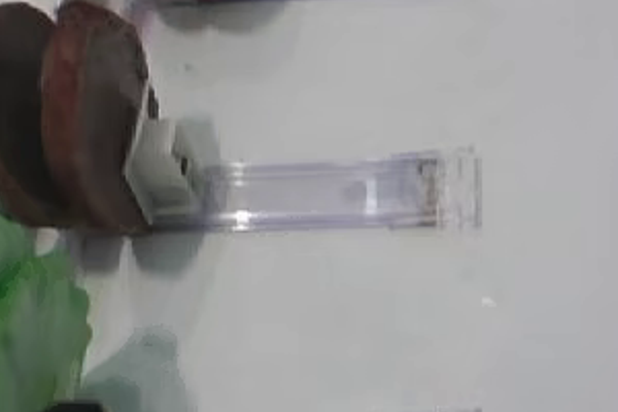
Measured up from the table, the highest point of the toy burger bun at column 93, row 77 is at 0.09 meters.
